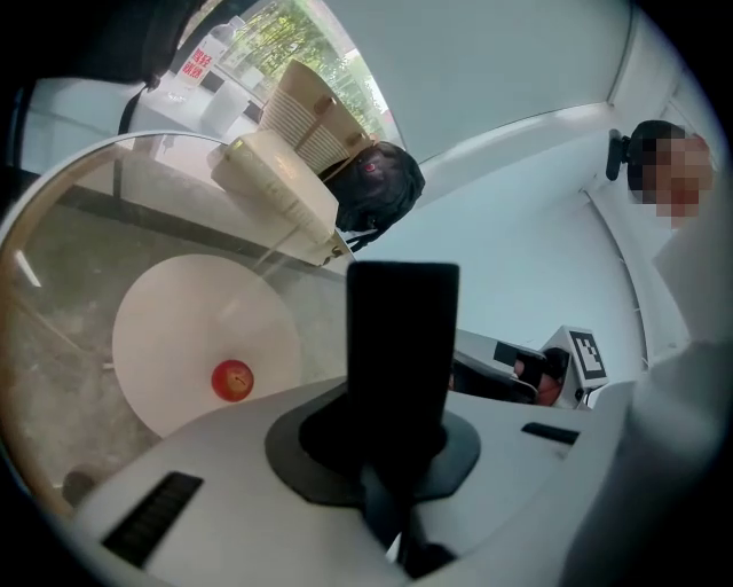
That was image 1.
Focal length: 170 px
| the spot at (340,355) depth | 1.034 m |
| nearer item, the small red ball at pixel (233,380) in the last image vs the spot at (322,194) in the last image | the small red ball at pixel (233,380) in the last image |
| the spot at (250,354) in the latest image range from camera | 0.387 m |
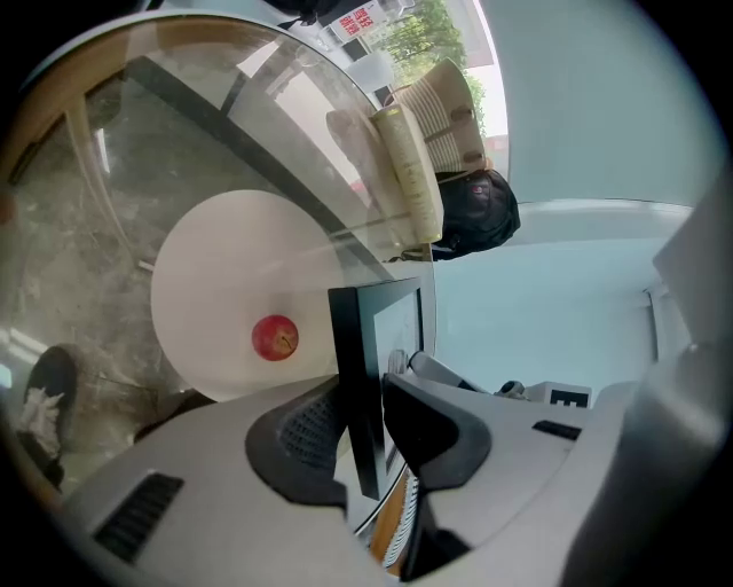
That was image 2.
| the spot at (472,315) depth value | 1.443 m |
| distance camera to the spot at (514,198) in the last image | 0.494 m |
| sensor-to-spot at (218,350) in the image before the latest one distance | 0.317 m |
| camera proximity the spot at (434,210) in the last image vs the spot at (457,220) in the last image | the spot at (434,210) in the last image |
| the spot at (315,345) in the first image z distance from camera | 0.899 m |
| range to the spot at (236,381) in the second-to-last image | 0.256 m |
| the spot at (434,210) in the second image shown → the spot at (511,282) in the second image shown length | 1.072 m |
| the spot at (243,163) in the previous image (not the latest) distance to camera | 0.200 m |
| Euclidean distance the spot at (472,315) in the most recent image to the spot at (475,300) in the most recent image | 0.187 m |
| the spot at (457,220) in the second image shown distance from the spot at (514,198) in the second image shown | 0.293 m |
